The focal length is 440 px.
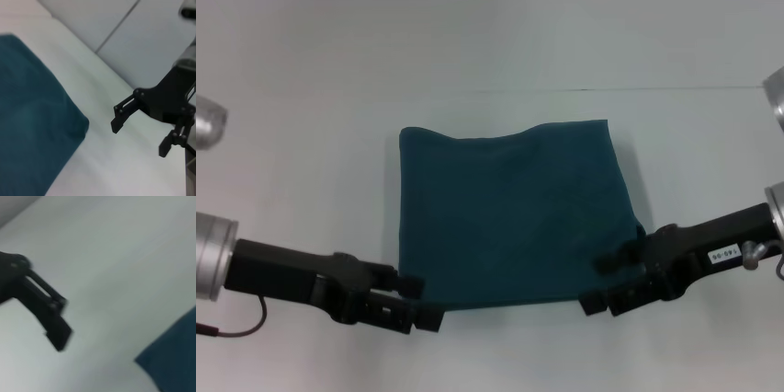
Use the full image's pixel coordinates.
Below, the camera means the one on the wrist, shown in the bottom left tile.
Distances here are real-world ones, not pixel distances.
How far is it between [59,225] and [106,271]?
0.18 meters

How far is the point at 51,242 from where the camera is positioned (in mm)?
649

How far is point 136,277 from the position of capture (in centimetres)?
49.1

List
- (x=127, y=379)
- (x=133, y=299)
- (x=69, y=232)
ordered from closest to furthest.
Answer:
(x=127, y=379)
(x=133, y=299)
(x=69, y=232)

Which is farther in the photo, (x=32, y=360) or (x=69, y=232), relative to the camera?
(x=69, y=232)

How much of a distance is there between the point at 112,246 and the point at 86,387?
0.679ft

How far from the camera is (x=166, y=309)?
1.421 ft

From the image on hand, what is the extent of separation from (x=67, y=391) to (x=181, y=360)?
0.12 m

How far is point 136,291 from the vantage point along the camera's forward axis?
0.47 meters

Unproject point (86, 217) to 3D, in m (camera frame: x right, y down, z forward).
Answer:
(-0.017, -0.110, 0.647)

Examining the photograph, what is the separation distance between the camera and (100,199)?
0.66 m

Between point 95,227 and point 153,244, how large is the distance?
12.3cm

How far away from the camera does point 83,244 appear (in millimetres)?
600

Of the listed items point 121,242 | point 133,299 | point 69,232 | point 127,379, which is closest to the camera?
point 127,379

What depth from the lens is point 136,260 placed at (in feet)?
1.68

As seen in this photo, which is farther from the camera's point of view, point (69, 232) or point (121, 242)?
point (69, 232)

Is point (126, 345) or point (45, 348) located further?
point (45, 348)

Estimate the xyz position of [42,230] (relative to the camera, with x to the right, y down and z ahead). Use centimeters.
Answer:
(-8.5, -9.8, 68.9)

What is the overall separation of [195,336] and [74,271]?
217mm

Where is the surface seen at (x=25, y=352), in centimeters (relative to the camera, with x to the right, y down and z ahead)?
(-8.2, 6.6, 49.8)

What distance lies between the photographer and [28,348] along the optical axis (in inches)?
19.76

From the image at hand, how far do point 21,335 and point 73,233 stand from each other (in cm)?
18.3

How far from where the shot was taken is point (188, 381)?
0.36 m
